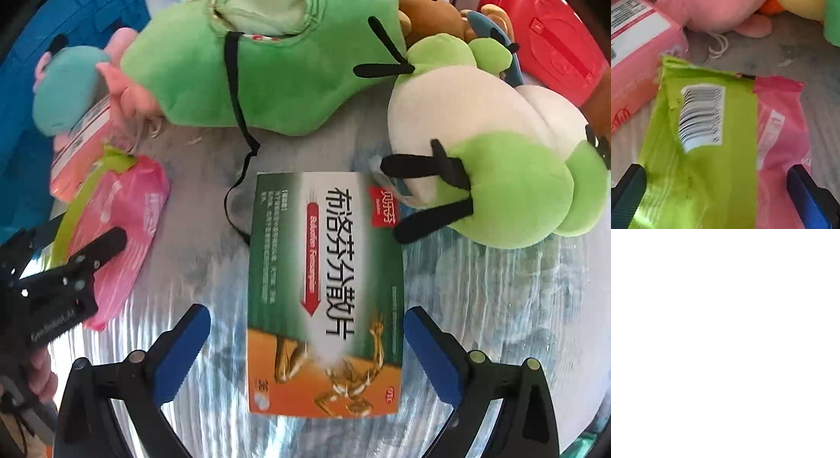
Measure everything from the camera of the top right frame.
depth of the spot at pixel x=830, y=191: 116 mm
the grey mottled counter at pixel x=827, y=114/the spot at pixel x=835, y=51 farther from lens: The spot at pixel x=835, y=51
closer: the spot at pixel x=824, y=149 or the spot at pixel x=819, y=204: The spot at pixel x=819, y=204
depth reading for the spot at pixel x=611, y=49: 121 mm
